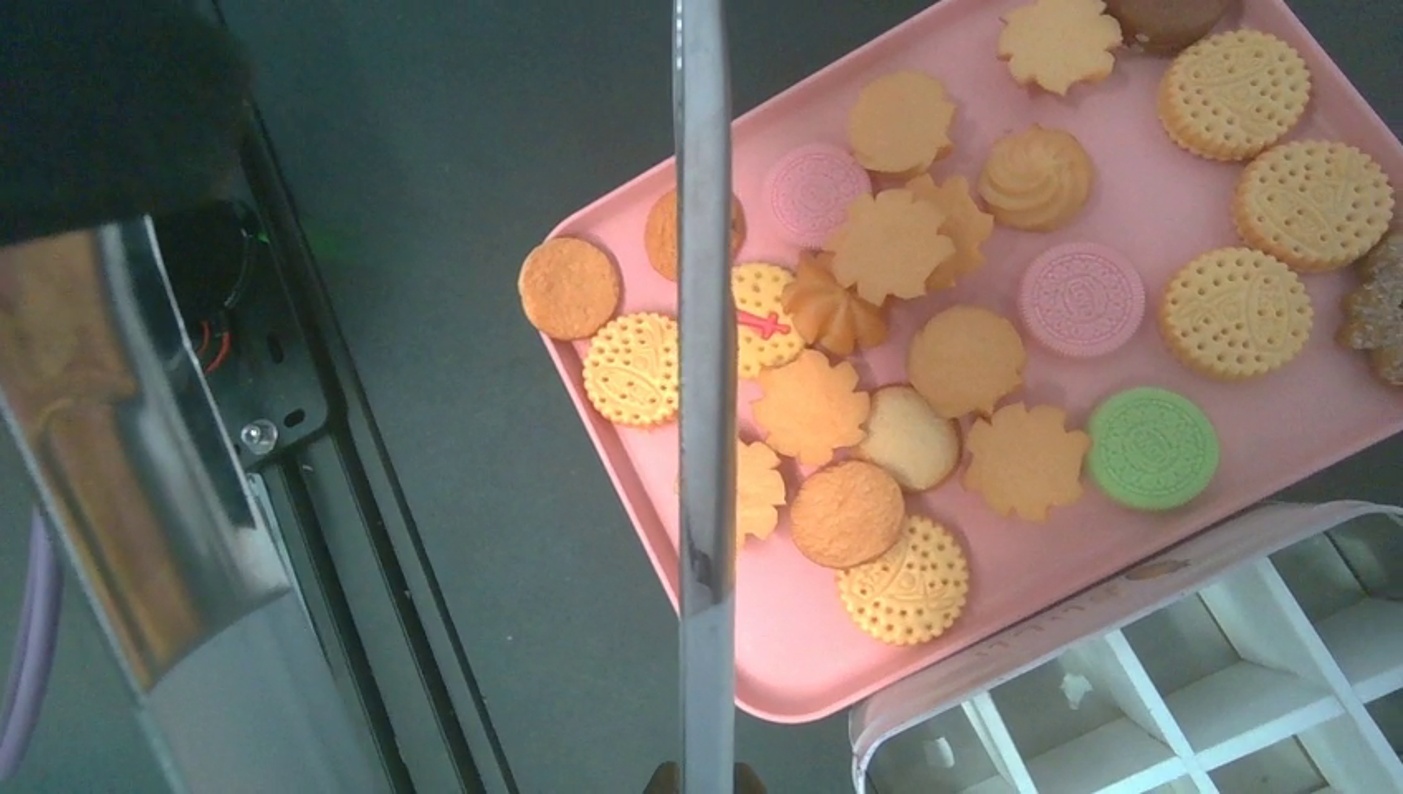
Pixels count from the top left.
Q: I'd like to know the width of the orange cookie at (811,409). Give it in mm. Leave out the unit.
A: 39
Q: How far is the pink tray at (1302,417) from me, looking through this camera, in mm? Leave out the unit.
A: 250
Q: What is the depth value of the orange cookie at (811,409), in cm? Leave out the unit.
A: 27.1
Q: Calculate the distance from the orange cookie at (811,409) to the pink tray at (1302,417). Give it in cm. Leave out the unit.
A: 17.2
